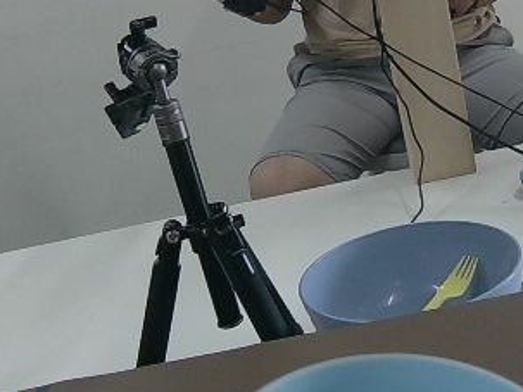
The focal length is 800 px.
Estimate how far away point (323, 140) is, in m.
1.402
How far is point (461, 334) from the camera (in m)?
0.562
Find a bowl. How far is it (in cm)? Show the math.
Pixel: (382, 275)
Opposite edges: (298, 291), (518, 246)
Span in pixels = sqrt((518 - 298)^2 + (291 - 246)^2) = 225 px
Real span: about 19.6 cm
Distance = focal length * real span / span in pixels = 800 * 19.6 / 225 = 69.7 cm
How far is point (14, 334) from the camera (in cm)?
98.5
